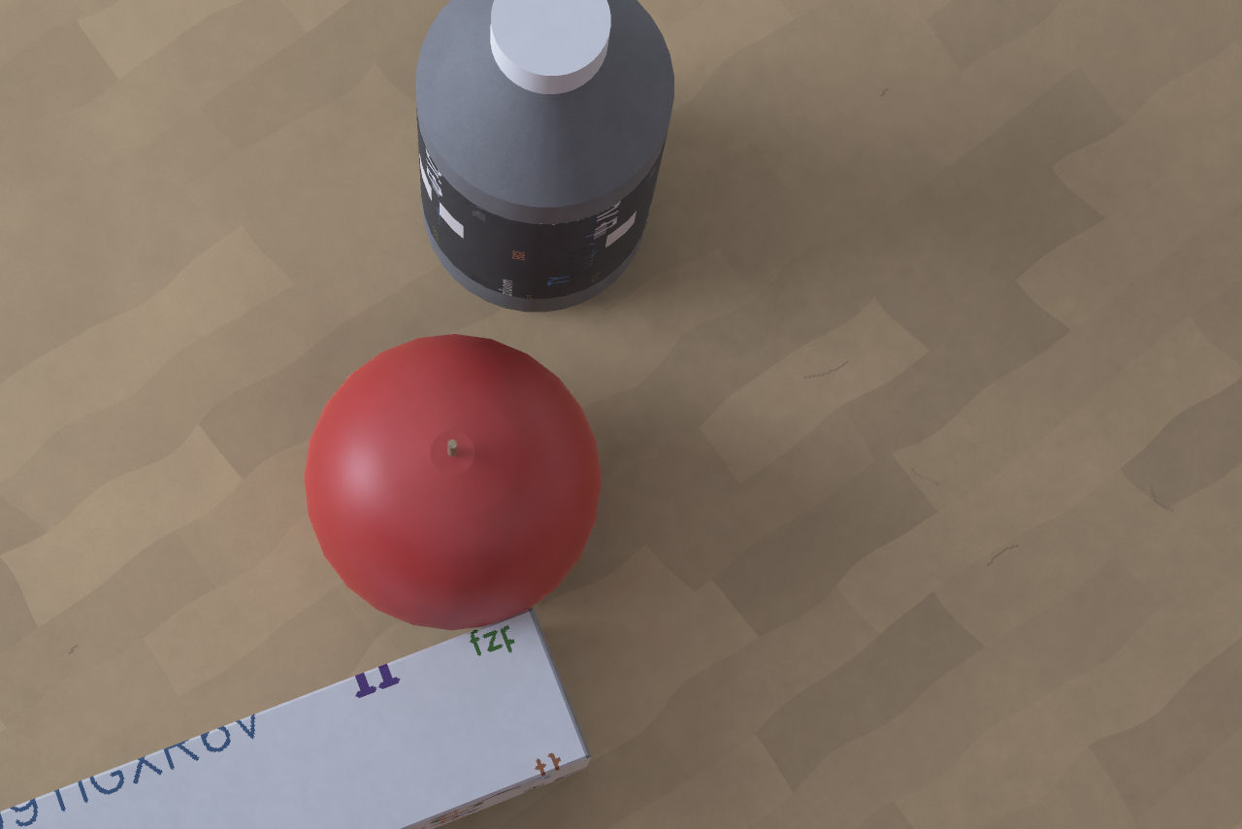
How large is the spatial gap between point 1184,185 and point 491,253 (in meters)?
0.226

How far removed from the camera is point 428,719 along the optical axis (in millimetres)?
701

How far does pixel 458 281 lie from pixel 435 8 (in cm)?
8.9

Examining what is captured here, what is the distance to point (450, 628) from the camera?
0.708m

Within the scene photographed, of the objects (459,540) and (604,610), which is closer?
(459,540)

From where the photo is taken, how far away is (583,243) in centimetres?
70.7

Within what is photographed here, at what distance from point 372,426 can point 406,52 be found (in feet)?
0.501

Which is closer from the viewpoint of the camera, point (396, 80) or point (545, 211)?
point (545, 211)

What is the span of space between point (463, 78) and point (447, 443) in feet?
0.313

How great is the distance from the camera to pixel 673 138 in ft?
2.572

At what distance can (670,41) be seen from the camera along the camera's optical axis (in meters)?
0.791

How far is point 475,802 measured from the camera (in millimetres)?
698

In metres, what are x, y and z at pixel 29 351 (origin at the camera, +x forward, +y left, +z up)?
(0.757, 0.176, 0.019)

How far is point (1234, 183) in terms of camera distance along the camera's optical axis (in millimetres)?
791

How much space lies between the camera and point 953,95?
793mm

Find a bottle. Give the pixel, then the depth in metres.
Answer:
(540,144), 0.655 metres

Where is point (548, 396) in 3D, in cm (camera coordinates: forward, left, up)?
(69.7, 2.0, 0.5)

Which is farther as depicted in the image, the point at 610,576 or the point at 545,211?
the point at 610,576
